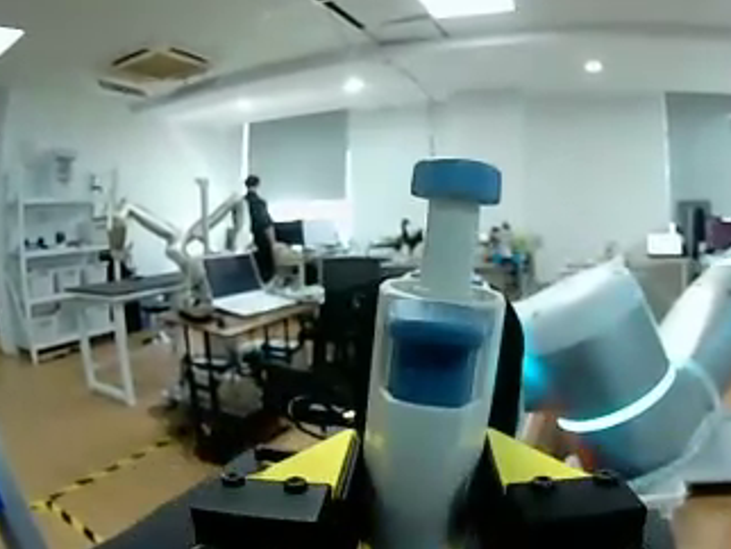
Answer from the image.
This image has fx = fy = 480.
Judging from the image, how far is the point at [130, 119] from the white pipette near [427, 461]? Reply in plain English.
The Euclidean distance from the point at [130, 119] to the white pipette near [427, 461] measures 5.82 m.
Measure the point at [169, 395] to the point at [704, 484], straight line. Reply in plain English.
The estimated distance from the point at [704, 484] to the point at [169, 395] is 3.03 m.
Could you check if the white pipette near [427, 461] is closer to the camera than 0.2 m? True or false?
True.
What's the camera's distance to the point at [241, 150]? Reply in plain English.
The distance between the lens and the point at [241, 150] is 6.60 m.
Determine the distance from the point at [39, 311] to the point at [380, 139]. Reply in plain English.
The distance of the point at [39, 311] from the point at [380, 139] is about 4.18 m.
